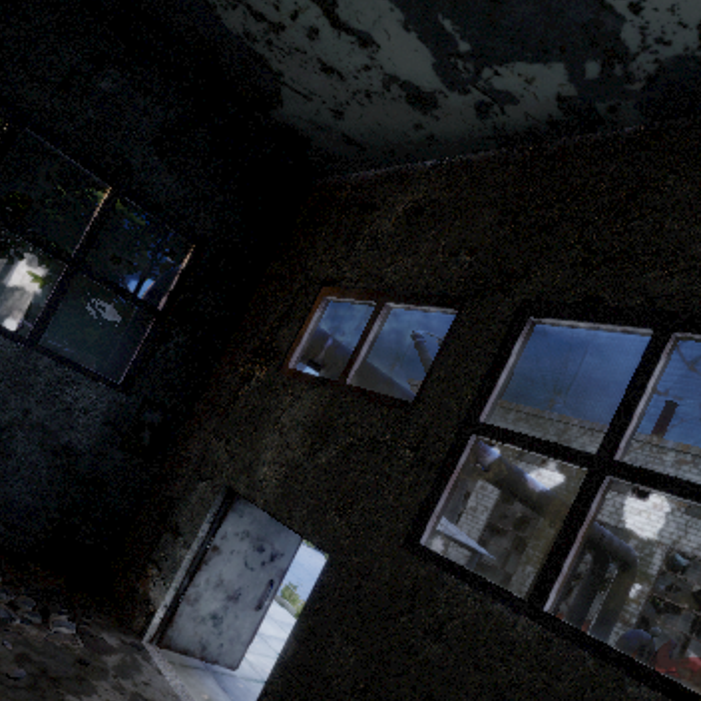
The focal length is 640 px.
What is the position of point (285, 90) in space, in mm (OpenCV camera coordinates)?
(-817, -3161, 8386)

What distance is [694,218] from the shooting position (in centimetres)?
512

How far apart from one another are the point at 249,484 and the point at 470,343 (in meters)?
3.22

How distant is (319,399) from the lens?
7.38 meters

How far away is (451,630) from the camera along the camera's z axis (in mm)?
4692

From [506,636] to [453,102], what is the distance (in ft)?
17.3

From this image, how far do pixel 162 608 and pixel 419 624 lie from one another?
4.11 meters

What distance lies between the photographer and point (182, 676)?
24.0ft

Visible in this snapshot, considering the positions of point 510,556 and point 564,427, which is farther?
point 510,556

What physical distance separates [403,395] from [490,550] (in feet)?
132

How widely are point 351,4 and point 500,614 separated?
561cm

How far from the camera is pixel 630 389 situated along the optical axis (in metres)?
4.77

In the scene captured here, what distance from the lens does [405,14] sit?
622 cm

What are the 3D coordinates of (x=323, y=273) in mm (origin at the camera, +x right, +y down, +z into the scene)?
(-369, -962, 8721)

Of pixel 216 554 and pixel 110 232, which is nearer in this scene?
pixel 216 554

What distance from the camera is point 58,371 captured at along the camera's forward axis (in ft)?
27.4

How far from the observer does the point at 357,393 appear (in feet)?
23.0

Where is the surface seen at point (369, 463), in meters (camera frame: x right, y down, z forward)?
(0.18, 1.16, 6.26)

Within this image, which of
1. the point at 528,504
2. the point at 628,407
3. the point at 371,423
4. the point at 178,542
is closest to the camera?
the point at 628,407

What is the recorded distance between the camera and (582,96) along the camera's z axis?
6055mm

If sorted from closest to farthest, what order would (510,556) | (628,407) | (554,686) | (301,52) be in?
(554,686) → (628,407) → (301,52) → (510,556)

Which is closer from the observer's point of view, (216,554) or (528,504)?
(216,554)

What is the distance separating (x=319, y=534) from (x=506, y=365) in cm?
247
